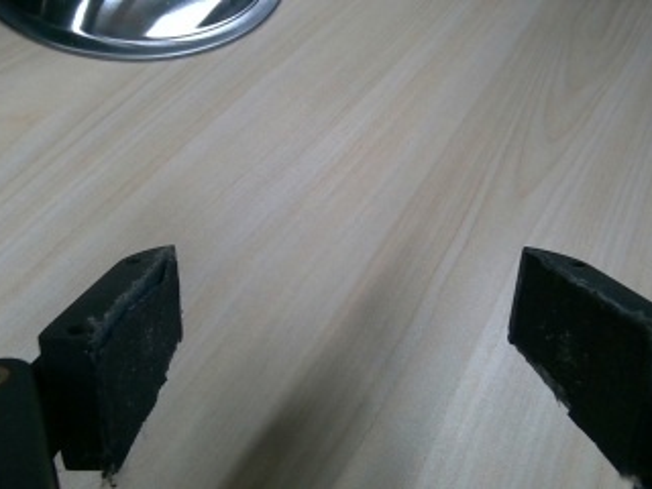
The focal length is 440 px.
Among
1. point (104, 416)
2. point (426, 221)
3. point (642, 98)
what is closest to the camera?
point (104, 416)

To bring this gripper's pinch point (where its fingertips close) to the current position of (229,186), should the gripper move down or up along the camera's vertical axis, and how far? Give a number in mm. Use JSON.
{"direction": "up", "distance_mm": 29}

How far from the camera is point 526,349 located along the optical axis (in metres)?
0.093

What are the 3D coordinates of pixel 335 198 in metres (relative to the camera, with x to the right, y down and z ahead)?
(0.003, -0.017, 0.170)

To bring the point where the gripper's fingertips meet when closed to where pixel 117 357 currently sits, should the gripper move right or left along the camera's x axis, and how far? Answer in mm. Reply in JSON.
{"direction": "left", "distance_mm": 37}

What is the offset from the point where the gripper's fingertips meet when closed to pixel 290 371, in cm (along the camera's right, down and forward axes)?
(-1.6, 3.2, 2.3)

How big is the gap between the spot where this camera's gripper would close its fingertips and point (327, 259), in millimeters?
43

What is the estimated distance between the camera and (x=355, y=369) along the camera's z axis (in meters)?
0.141

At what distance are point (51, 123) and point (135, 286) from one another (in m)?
0.123

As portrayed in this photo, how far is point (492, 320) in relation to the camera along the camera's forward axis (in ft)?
0.519

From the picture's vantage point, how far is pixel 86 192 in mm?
151

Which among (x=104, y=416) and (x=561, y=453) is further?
(x=561, y=453)

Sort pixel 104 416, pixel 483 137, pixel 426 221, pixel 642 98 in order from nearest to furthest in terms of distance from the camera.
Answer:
pixel 104 416 < pixel 426 221 < pixel 483 137 < pixel 642 98

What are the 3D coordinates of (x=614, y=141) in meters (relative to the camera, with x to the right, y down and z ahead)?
(0.137, -0.049, 0.215)

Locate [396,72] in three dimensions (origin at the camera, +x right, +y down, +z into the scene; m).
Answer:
(0.033, -0.081, 0.209)

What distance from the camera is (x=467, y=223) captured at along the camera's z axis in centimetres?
17.6

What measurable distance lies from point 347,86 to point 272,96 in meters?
0.035

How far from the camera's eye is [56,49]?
17.7 cm

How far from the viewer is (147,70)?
0.596ft

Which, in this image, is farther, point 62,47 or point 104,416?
point 62,47

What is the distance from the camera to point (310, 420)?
5.17 inches

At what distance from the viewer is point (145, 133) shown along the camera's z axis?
167 millimetres

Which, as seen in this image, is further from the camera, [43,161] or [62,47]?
[62,47]

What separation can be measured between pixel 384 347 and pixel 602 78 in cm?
19.7

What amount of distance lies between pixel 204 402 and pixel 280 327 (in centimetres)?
3.2

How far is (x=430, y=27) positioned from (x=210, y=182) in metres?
0.149

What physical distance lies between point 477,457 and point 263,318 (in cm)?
7.8
